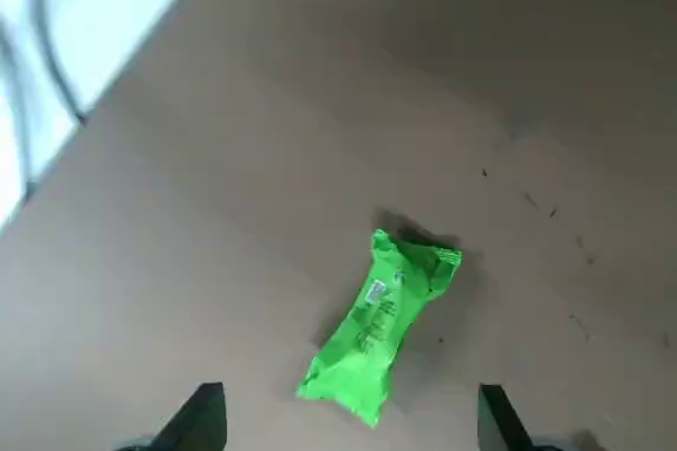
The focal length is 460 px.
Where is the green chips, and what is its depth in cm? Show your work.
Pixel: (378, 324)
Edge pixels: (340, 404), (418, 244)
Size in pixels = √((418 - 340)² + (404 - 244)²) = 178 px
Real size ≈ 11.7 cm
Distance from the camera = focal length × real size / size in pixels = 460 × 11.7 / 178 = 30.2 cm
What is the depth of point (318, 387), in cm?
29.0
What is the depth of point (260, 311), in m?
0.330
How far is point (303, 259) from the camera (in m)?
0.332
